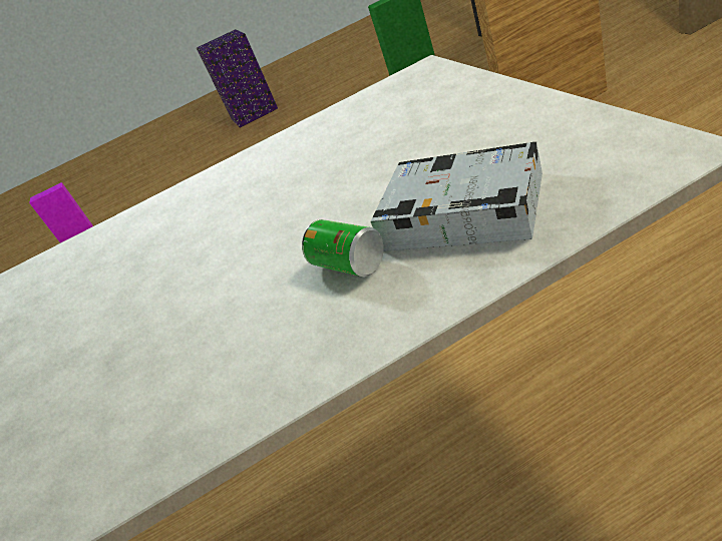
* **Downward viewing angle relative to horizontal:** 34 deg
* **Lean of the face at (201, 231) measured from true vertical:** 90 deg
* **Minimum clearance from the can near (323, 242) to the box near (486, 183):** 0.7 cm
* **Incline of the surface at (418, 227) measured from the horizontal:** 90 deg
